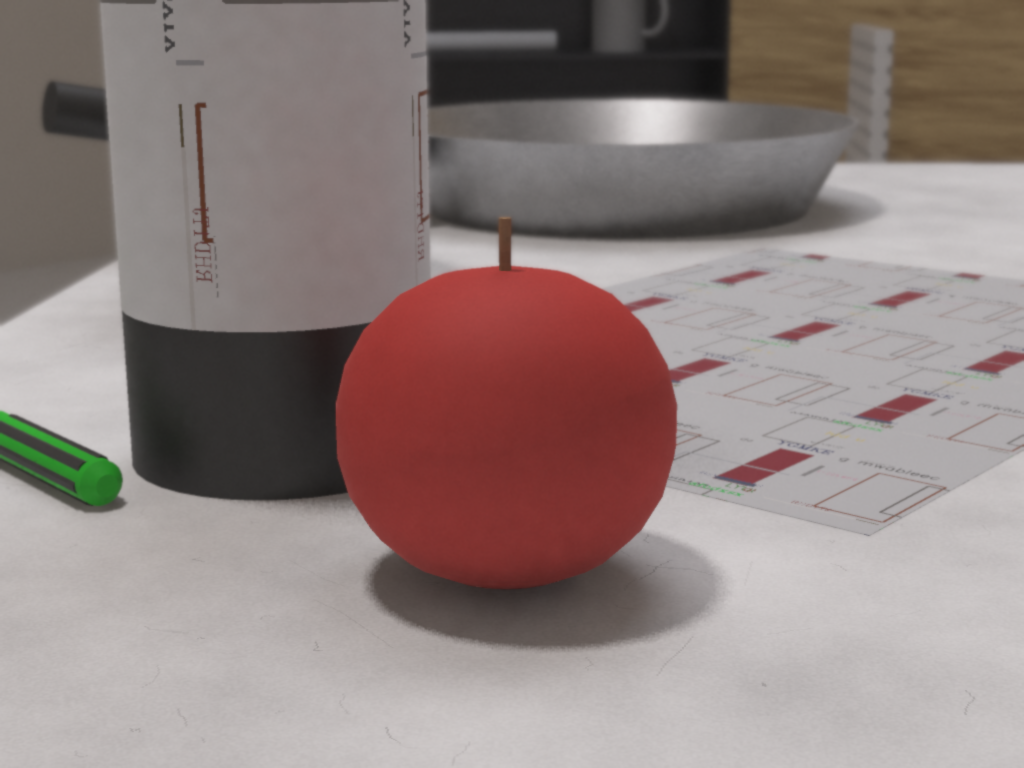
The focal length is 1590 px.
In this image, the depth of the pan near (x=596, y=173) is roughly 69.6 cm.
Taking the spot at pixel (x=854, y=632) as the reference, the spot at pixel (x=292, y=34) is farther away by 4.9 cm.
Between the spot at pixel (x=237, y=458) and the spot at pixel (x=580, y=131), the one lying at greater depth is the spot at pixel (x=580, y=131).
